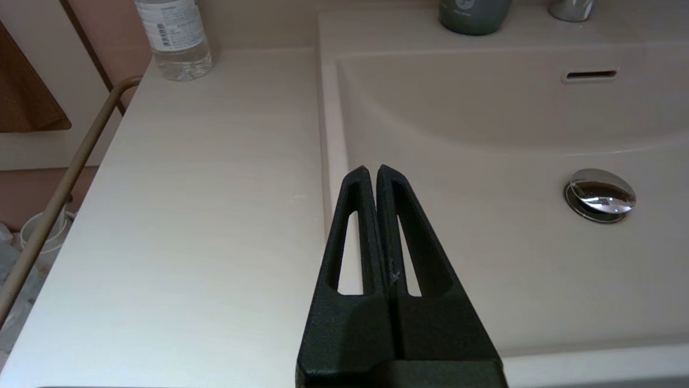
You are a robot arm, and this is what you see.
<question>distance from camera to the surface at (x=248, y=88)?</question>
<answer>45.8 centimeters</answer>
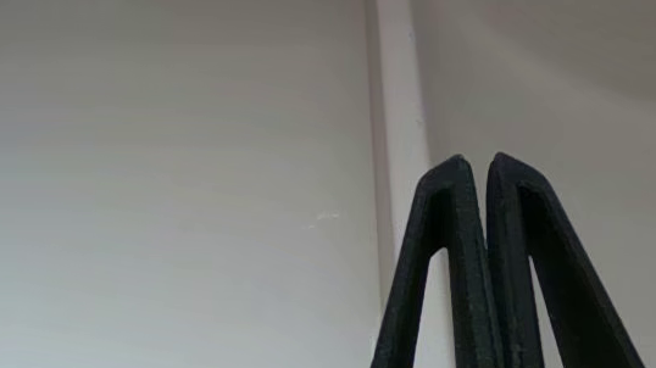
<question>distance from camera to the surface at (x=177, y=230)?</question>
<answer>34.5 centimeters</answer>
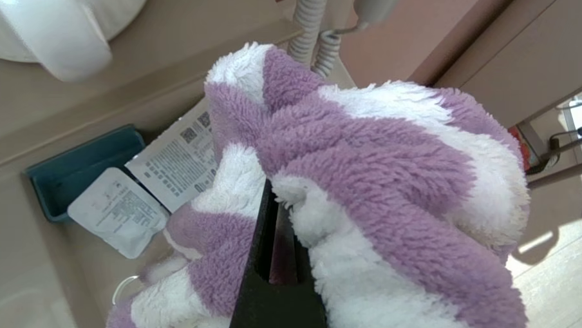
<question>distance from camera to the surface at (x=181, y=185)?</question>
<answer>41.8 centimeters</answer>
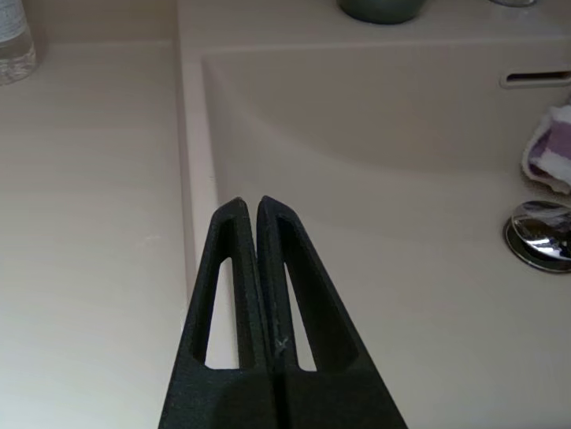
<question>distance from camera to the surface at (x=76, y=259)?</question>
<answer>31.3 centimeters</answer>
